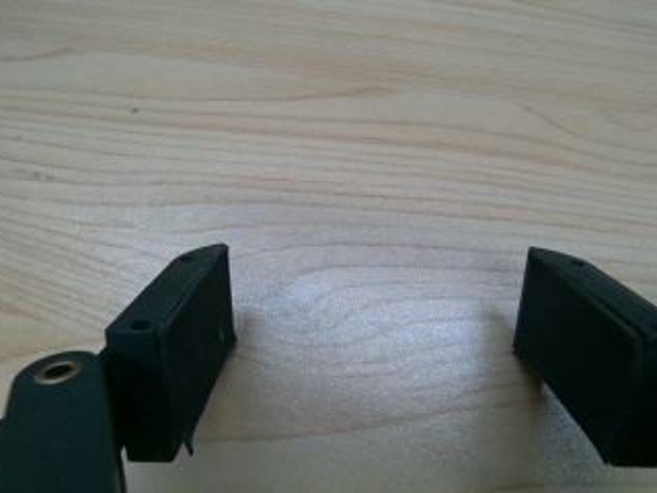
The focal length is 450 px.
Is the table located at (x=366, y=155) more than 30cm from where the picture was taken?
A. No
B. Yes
A
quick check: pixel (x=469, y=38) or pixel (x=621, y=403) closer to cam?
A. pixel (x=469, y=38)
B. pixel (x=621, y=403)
B
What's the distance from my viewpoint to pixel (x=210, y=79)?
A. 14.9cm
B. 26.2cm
A
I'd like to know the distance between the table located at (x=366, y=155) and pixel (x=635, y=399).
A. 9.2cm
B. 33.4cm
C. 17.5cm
A
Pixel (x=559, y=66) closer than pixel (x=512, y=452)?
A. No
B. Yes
A
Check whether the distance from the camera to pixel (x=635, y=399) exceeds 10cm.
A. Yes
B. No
B
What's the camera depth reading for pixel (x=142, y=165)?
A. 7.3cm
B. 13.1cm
B
